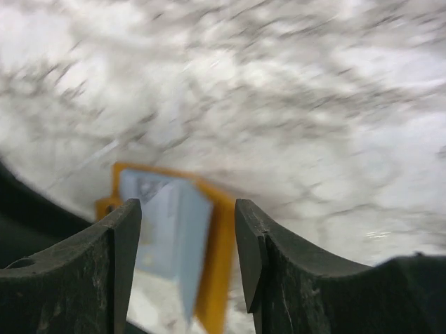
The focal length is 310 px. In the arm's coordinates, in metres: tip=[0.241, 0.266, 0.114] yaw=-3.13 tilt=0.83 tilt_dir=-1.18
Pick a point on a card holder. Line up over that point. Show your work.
Card holder: pixel (212, 236)
Where the gripper would land: (240, 176)
Gap right in the image ≈ -0.020 m
Gap up in the image ≈ -0.048 m
Image right, in the arm's axes = (cos(yaw), sin(yaw)) = (cos(-3.13), sin(-3.13)) = (-1.000, -0.012)
Image up, in the arm's axes = (-sin(yaw), cos(yaw)) = (0.012, -1.000)
Move = gap right * image right + gap up * image up = -0.020 * (-1.000, -0.012) + (-0.048) * (0.012, -1.000) = (0.019, 0.048) m
New position = tip + move = (0.241, 0.266) + (0.019, 0.048) = (0.260, 0.314) m
Length of the move = sqrt(0.019^2 + 0.048^2) = 0.052 m
Lined up already (within 0.02 m)? 0.052 >= 0.02, so no
